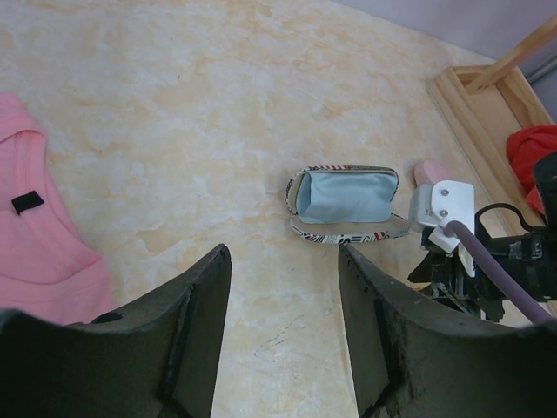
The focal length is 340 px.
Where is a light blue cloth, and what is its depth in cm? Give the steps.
Position in the image: (332, 198)
Edges: (347, 172), (347, 221)
Apparent size = 221 − 172 = 49 px
True size ≈ 6.2 cm
Depth = focal length × true size / apparent size = 340 × 6.2 / 49 = 43.0 cm
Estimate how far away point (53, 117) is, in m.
0.34
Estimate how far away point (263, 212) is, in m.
0.40
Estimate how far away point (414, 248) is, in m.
0.47
